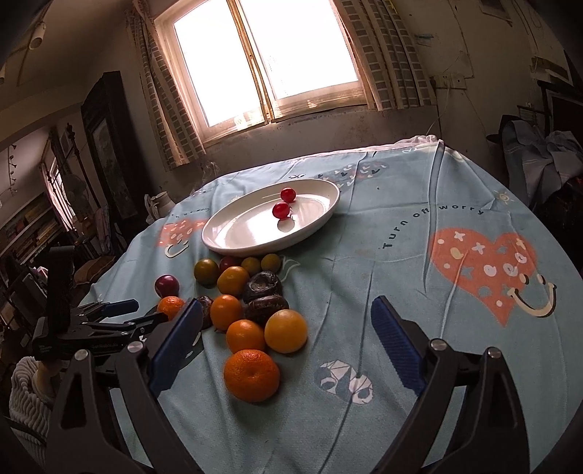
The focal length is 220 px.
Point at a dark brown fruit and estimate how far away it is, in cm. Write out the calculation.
Position in the image: (264, 283)
Endpoints: (243, 290), (280, 281)
Size in the image = √((280 - 243)² + (290 - 281)²) = 38 px
Physical size ≈ 4.3 cm
Distance = focal length · physical size / size in the image = 220 · 4.3 / 38 = 24.9 cm
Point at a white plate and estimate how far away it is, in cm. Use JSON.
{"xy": [243, 229], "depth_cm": 41.2}
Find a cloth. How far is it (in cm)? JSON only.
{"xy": [422, 229], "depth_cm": 24.8}
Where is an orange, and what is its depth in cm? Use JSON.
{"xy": [250, 372], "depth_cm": 14.4}
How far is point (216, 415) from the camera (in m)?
0.136
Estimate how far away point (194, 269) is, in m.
0.304
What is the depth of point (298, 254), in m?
0.303
